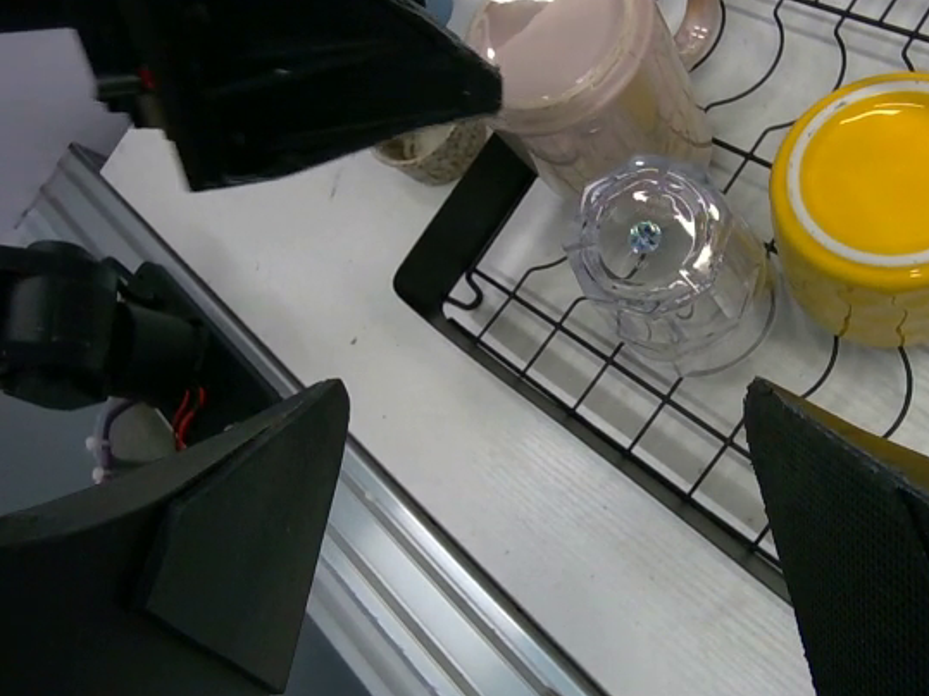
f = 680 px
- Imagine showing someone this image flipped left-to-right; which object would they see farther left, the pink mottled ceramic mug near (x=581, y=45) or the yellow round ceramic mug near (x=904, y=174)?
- the yellow round ceramic mug
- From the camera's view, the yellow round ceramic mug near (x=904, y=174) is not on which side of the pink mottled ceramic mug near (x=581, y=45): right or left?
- left
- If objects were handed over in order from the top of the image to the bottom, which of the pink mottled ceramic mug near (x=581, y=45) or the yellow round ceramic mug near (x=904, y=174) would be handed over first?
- the pink mottled ceramic mug
